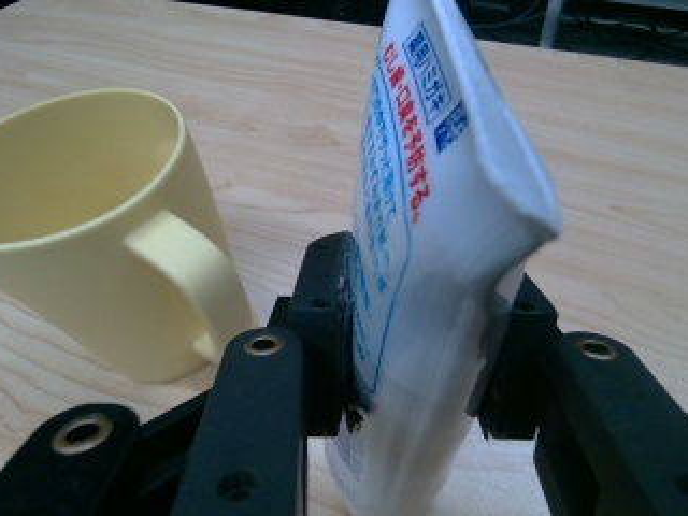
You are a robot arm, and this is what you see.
### what is distance between the tube at 441,216 and the point at 555,164
Just about 0.255 meters.

### Please estimate how far the point at 74,155 lies from the point at 117,396.
That's roughly 0.107 meters.

### is the point at 31,302 more distant from the lens than the tube at 441,216
Return a boolean.
true

### Can you tell how far the point at 74,155 is from the camera?
The point at 74,155 sits about 0.200 meters away.

